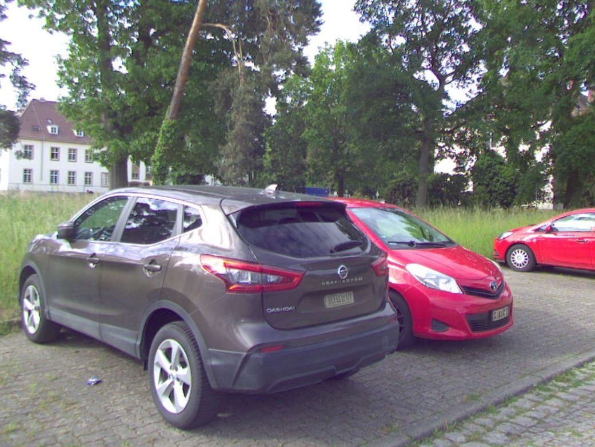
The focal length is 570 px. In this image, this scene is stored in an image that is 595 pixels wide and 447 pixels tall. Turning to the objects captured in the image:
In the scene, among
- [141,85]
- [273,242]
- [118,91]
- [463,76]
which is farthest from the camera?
[463,76]

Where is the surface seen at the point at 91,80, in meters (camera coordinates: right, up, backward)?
(-11.52, 7.69, -30.97)

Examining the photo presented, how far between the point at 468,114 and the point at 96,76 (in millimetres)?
21638

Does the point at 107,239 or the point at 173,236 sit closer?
the point at 173,236

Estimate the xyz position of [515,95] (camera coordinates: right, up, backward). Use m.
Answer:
(12.41, 7.04, -32.54)

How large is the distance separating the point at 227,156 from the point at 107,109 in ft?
25.5

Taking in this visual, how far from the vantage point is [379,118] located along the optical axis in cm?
3975

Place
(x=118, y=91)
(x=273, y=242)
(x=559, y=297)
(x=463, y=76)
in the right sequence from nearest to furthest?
1. (x=273, y=242)
2. (x=559, y=297)
3. (x=118, y=91)
4. (x=463, y=76)

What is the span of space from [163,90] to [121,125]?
13.2 ft

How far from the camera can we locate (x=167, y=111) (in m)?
28.1

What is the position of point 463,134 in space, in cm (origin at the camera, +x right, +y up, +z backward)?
(1148, 599, -3961)

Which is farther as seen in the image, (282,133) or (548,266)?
(282,133)

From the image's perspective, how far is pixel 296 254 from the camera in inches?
145

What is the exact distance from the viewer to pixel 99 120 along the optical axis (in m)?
31.3

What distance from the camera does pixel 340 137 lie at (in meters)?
60.3

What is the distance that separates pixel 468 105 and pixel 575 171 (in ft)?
40.6

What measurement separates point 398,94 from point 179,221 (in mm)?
32353

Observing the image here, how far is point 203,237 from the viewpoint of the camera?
383 centimetres

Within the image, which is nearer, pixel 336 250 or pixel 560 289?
pixel 336 250

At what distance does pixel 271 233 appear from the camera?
3.82 metres

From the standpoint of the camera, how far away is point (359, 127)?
35451 mm

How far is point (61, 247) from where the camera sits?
520 centimetres

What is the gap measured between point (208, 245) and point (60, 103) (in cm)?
3089
